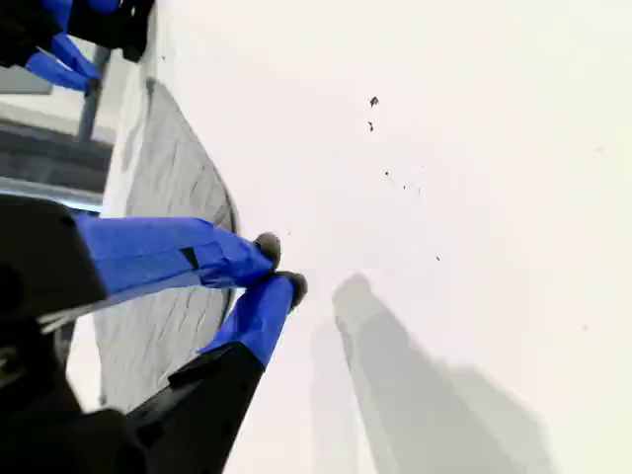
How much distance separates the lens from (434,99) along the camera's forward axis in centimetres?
13.9

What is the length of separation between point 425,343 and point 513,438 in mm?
33

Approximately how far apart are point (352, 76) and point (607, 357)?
0.432 feet

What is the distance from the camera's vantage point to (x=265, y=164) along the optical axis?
23.2cm

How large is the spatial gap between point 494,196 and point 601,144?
0.027 meters

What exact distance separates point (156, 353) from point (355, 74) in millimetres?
241

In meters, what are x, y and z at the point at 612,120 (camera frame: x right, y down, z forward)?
(0.062, -0.025, 0.095)

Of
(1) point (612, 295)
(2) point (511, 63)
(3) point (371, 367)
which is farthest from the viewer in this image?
(3) point (371, 367)

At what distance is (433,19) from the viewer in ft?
0.474

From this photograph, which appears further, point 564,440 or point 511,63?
point 511,63

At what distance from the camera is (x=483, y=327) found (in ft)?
0.372

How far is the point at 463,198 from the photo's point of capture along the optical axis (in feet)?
0.407

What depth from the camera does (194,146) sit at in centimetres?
33.6

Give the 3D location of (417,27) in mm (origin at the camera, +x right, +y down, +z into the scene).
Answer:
(33, -70, 150)

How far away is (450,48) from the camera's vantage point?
0.136 m

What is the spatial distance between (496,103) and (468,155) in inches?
0.59

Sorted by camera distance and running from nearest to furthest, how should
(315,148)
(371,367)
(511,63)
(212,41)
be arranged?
1. (511,63)
2. (371,367)
3. (315,148)
4. (212,41)

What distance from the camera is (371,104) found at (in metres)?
0.165

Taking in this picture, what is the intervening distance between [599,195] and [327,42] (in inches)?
5.48

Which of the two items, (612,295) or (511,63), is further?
(511,63)

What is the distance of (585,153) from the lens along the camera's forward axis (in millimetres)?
99

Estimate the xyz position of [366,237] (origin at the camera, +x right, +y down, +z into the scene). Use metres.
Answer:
(0.016, 0.000, 0.155)

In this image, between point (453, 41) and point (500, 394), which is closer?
point (500, 394)
